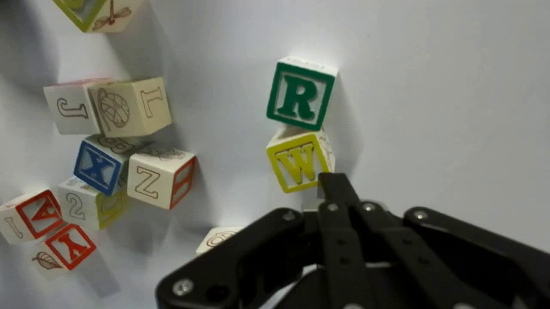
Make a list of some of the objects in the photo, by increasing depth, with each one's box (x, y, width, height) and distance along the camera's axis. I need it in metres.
1. wooden alphabet block: [267, 57, 71, 74]; 0.160 m
2. wooden alphabet block: [266, 127, 69, 66]; 0.173 m
3. wooden alphabet block: [90, 77, 82, 60]; 0.187 m
4. wooden alphabet block: [43, 79, 63, 55]; 0.196 m
5. wooden alphabet block: [128, 143, 68, 66]; 0.197 m
6. wooden alphabet block: [74, 135, 69, 61]; 0.204 m
7. wooden alphabet block: [57, 176, 71, 54]; 0.223 m
8. wooden alphabet block: [0, 190, 63, 54]; 0.247 m
9. wooden alphabet block: [28, 224, 68, 55]; 0.258 m

